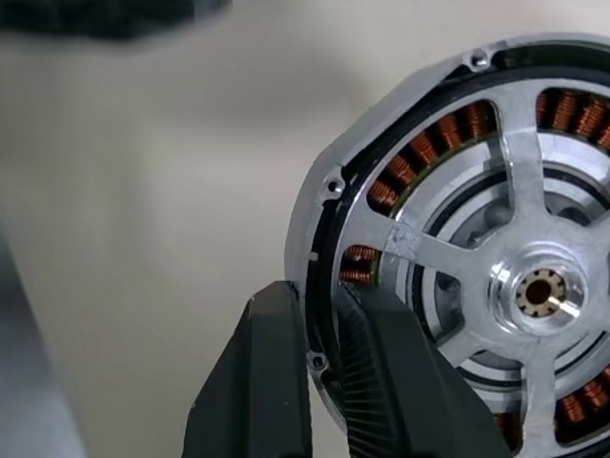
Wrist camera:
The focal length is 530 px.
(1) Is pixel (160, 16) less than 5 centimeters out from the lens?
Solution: No
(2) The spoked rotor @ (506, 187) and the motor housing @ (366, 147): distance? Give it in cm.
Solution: Approx. 2.6 centimeters
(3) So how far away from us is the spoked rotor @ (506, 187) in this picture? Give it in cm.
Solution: Approx. 9.6 centimeters
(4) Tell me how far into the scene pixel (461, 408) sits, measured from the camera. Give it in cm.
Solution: Approx. 6.6 centimeters
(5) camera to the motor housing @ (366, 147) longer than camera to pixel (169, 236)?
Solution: No
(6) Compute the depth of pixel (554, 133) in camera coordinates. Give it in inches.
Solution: Approx. 3.8 inches
